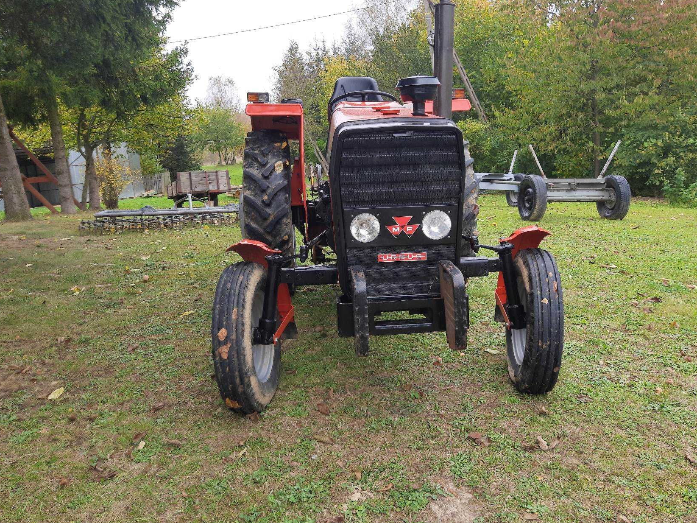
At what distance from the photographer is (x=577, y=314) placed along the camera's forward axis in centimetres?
427

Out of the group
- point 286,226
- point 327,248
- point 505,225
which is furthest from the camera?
point 505,225

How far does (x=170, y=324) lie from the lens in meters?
4.66

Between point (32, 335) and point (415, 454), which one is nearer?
point (415, 454)

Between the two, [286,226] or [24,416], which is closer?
[24,416]

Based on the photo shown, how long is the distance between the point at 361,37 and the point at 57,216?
3224cm

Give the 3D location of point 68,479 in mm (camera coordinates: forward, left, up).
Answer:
(2517, 1317, -1028)

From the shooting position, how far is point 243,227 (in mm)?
4407

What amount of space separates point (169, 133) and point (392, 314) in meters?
20.0

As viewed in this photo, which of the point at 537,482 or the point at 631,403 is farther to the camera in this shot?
the point at 631,403

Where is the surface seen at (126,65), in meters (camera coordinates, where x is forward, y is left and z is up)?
(12.19, 5.23, 4.64)

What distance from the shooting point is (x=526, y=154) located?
17606 millimetres

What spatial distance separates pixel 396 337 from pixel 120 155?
21.7m

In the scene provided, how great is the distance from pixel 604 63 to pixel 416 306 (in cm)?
1378

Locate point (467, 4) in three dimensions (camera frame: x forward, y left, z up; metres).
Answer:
(22.28, -5.32, 11.44)

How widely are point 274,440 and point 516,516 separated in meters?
1.23

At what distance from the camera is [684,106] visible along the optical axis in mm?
13114

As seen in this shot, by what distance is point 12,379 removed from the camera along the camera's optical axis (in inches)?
144

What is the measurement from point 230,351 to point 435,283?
1.18m

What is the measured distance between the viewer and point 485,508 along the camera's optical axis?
2167 mm

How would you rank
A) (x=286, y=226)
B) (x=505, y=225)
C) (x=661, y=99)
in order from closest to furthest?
(x=286, y=226) < (x=505, y=225) < (x=661, y=99)

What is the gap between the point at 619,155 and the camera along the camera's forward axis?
13.7 metres

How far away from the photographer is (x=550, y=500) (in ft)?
7.17
